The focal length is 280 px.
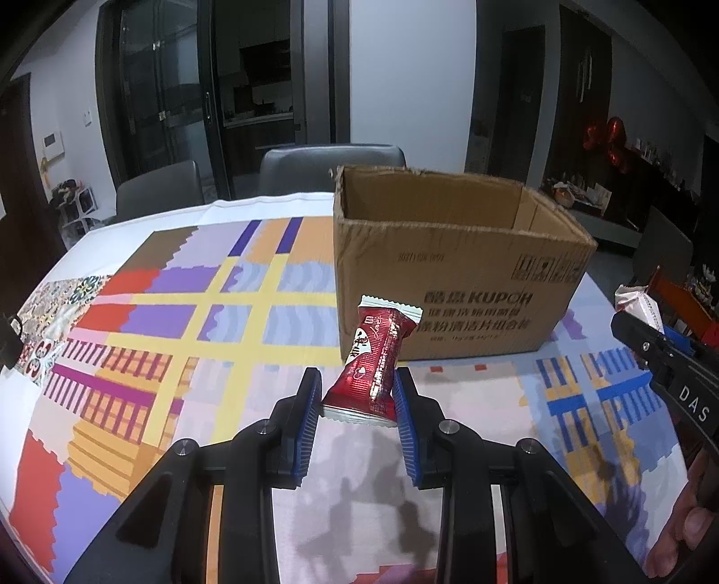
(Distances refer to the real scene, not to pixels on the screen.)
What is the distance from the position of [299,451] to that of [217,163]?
5.491 ft

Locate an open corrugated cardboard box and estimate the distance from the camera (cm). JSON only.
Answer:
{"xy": [450, 269], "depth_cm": 19.1}

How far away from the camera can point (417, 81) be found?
37.07 inches

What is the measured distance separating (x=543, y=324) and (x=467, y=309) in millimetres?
101

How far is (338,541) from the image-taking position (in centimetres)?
15.1

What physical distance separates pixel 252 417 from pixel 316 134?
1.48 meters

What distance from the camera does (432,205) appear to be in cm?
30.2

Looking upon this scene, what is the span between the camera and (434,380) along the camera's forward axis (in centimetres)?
25.8

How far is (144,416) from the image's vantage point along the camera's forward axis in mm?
213

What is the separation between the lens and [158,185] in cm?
65.2

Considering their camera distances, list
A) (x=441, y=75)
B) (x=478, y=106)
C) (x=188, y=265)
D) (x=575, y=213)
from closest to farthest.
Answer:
(x=188, y=265) < (x=441, y=75) < (x=575, y=213) < (x=478, y=106)

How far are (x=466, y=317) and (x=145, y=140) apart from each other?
1.98 meters

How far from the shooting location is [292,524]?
160 millimetres

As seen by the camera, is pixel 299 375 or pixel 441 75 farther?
pixel 441 75

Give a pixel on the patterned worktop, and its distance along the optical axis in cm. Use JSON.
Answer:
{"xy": [179, 315], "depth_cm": 32.3}

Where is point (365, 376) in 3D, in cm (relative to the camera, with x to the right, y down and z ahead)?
(0.4, 2.9, 11.2)

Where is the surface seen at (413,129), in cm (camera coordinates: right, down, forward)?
(27.5, -84.7, 111.7)

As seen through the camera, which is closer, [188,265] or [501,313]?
[501,313]

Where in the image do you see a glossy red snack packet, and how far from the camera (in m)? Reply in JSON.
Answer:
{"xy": [377, 359], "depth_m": 0.117}

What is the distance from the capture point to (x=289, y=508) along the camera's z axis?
0.17m
